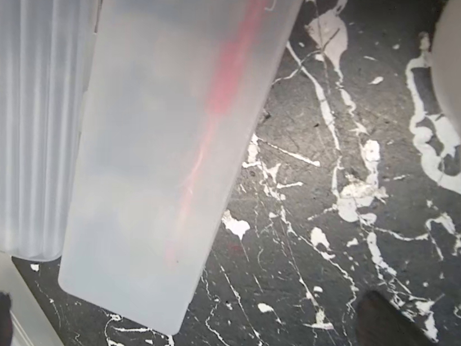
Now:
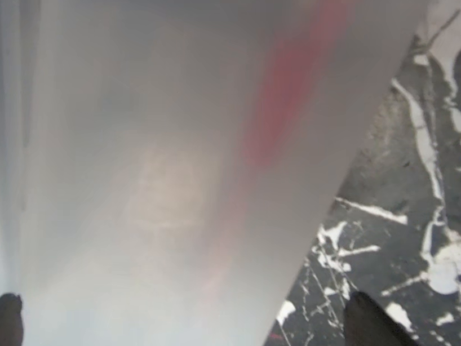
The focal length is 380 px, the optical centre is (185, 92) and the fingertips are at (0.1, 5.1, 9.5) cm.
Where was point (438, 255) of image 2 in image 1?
[343, 192]
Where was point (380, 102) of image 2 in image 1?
[296, 82]
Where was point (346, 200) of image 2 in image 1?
[279, 148]
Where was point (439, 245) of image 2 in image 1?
[342, 184]
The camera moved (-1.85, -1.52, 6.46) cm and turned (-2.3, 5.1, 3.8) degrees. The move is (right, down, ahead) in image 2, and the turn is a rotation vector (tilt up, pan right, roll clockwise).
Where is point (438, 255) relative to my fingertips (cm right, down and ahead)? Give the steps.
In image 1: (343, 192)
Lens distortion: small
With the camera's turn undone = (343, 192) rotated by (2.3, -5.1, -3.8) degrees = (309, 164)
Shift in x = 309 - 438 = -129 px
Pixels from centre = 309 - 185 = 124 px
Depth = (focal length * move right - pixels from centre * move ahead) / shift = (380 * (-1.85) - 124 * 6.46) / (-129) = (-703 - 801.04) / (-129) = -1504.04 / (-129) = 11.7 cm
Right of the camera ≈ 7.9 cm
Down from the camera ≈ 4.6 cm
From the fingertips = (right, down, depth) - fingertips = (7.9, 4.6, 11.7) - (0.1, 5.1, 9.5) = (7.8, -0.5, 2.2) cm
Between the fingers? no
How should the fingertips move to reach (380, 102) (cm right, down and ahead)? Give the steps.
In image 1: (296, 82)
Lens distortion: small
With the camera's turn undone = (296, 82) rotated by (2.3, -5.1, -3.8) degrees = (259, 61)
Shift in x = 259 - 380 = -121 px
Pixels from centre = 259 - 185 = 74 px
Depth = (focal length * move right - pixels from centre * move ahead) / shift = (380 * (-1.85) - 74 * 6.46) / (-121) = (-703 - 478.04) / (-121) = -1181.04 / (-121) = 9.8 cm
Right of the camera = (x - centre x) * depth / focal length = (380 - 185) * 9.8 / 380 = 5.0 cm
Down from the camera = (y - centre y) * depth / focal length = (102 - 92) * 9.8 / 380 = 0.3 cm
From the fingertips = (right, down, depth) - fingertips = (5.0, 0.3, 9.8) - (0.1, 5.1, 9.5) = (4.9, -4.8, 0.3) cm
Between the fingers? no
